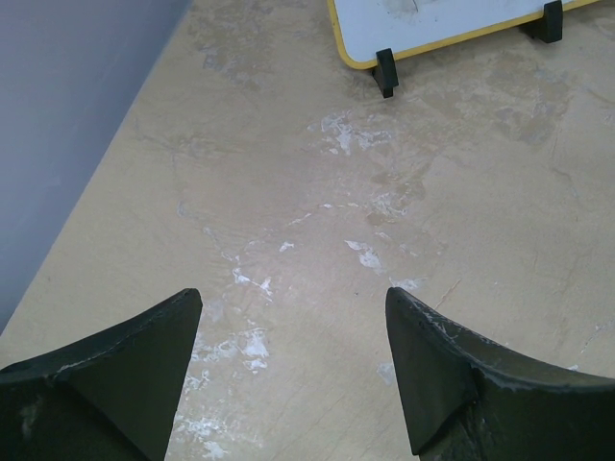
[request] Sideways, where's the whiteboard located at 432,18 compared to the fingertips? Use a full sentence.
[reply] The arm's lateral step to align the jaws with the whiteboard located at 432,18 is 0.113 m right.
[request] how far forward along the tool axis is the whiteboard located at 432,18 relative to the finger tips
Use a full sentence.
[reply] To be level with the whiteboard located at 432,18, the gripper must still advance 0.266 m.
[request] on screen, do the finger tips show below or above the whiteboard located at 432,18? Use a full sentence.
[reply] The finger tips appear below the whiteboard located at 432,18 in the shot.
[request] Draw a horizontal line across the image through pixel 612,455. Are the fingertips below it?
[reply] No.
